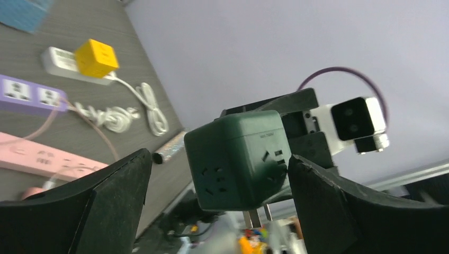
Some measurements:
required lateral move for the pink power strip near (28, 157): Left.
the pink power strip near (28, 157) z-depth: 0.361m.
